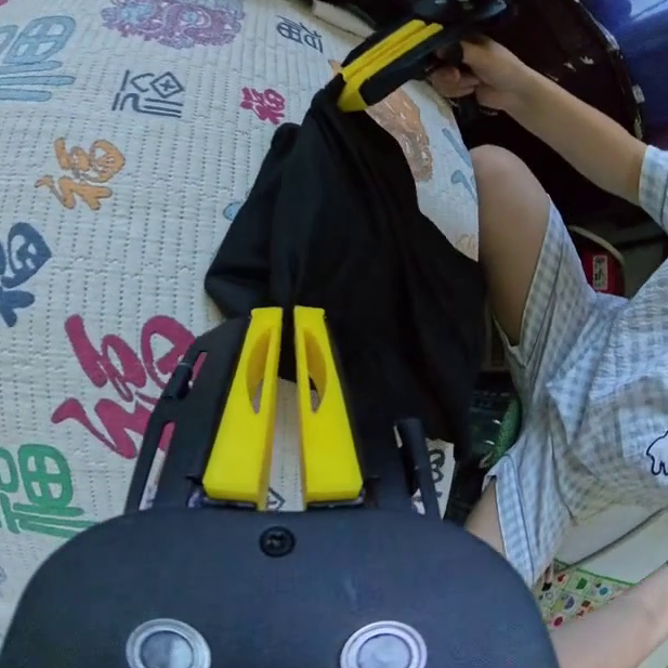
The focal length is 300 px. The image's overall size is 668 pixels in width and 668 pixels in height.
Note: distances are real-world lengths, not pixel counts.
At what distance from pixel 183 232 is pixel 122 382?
0.388 ft

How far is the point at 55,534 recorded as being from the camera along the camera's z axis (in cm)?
13.9

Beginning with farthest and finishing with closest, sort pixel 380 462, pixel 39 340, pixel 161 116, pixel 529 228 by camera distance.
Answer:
pixel 529 228 > pixel 161 116 > pixel 39 340 > pixel 380 462

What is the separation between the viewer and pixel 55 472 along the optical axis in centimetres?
14.5

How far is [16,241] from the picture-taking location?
12.6 centimetres

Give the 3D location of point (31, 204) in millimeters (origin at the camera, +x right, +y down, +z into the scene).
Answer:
(-210, -88, 130)

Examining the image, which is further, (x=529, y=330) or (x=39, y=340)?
(x=529, y=330)

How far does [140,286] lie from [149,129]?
0.131m

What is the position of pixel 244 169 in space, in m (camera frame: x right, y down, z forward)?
(-0.073, -0.138, 0.223)

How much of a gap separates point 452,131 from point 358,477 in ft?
1.714

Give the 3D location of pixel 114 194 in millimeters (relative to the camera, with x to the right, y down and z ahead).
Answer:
(-157, -99, 166)

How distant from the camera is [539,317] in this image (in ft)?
1.464

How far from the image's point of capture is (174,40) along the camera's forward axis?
177 mm

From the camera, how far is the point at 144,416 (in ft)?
0.600

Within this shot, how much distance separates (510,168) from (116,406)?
554mm

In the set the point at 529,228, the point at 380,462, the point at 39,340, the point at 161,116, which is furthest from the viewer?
the point at 529,228

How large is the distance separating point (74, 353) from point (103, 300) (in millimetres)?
43

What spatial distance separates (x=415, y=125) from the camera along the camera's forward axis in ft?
1.163

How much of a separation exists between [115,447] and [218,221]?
0.614 ft

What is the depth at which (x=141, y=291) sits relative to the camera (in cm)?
18.1

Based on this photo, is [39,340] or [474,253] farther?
[474,253]

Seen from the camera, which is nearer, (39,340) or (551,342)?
(39,340)

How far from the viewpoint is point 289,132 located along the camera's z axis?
0.750 feet
